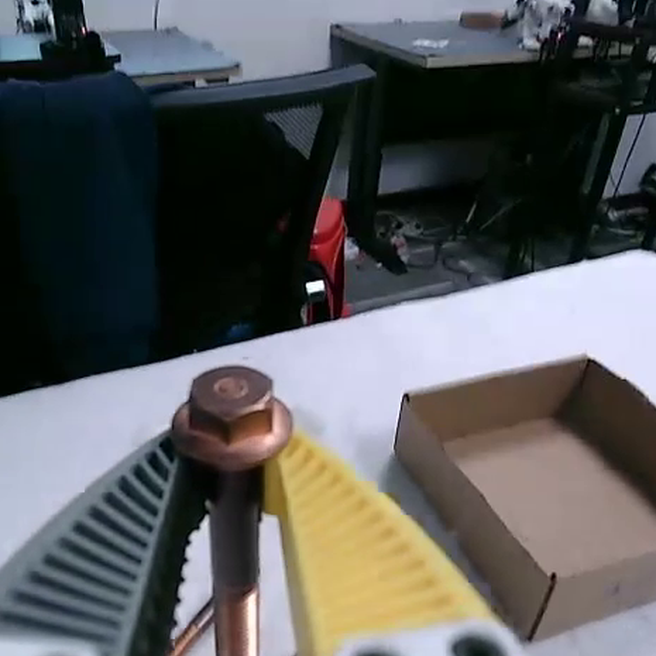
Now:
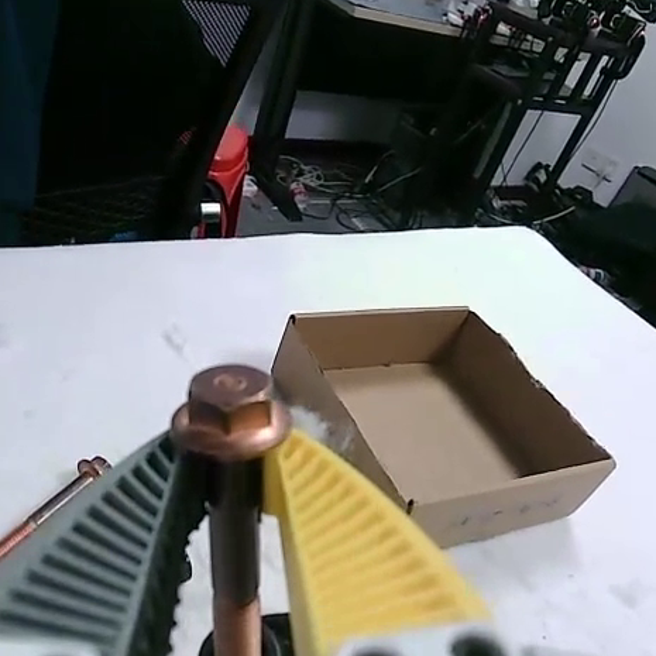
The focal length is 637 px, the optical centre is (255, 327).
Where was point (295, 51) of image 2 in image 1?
[373, 112]
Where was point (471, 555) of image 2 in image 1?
[631, 621]
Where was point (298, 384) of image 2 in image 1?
[423, 465]
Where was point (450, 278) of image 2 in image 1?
[566, 323]
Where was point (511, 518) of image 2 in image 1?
out of view
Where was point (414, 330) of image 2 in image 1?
[533, 389]
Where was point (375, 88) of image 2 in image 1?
[461, 127]
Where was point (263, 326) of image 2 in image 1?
[378, 405]
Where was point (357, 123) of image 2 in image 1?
[450, 164]
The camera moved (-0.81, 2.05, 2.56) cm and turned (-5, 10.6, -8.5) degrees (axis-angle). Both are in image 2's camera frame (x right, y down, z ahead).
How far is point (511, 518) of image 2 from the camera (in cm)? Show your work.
In image 1: out of view, so can't triangulate
Depth by eye ≈ 33.2 cm
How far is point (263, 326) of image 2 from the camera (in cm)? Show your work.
In image 1: (378, 405)
Lens distortion: small
Without the rotation = (378, 405) rotated by (5, -10.6, 8.5) degrees = (250, 356)
Shift in y = 356 - 326 = 30 px
Pixels from centre = 356 - 327 = 29 px
Depth = (focal length · move down - pixels from centre · move ahead) / shift = (637 · 2.05 - 29 · 2.56) / 30 = (1305.85 - 74.24) / 30 = 1231.61 / 30 = 41.1 cm
